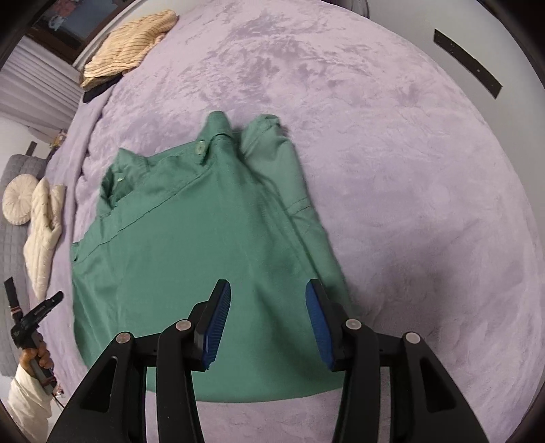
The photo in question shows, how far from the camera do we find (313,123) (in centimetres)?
18.3

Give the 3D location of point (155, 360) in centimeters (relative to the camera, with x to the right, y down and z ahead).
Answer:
(-4.5, 5.1, 6.3)

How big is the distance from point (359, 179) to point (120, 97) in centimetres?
73.9

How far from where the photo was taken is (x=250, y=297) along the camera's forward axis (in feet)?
0.562

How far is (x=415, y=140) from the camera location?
0.138 meters

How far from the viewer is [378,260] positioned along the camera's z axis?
0.144 m

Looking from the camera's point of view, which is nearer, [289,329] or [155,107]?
[289,329]

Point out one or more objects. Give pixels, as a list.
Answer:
- tan striped knit [133, 41]

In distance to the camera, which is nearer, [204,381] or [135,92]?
[204,381]

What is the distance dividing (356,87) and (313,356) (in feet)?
0.822

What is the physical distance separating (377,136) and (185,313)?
0.823 ft

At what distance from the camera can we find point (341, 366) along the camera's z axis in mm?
63

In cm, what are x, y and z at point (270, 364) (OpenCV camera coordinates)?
(0.2, 10.8, 14.7)

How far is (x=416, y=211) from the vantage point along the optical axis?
0.437 ft

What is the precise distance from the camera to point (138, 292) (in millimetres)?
220

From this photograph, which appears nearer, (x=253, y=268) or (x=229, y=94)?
(x=253, y=268)

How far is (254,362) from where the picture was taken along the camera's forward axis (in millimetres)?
152

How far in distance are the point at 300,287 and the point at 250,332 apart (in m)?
0.059
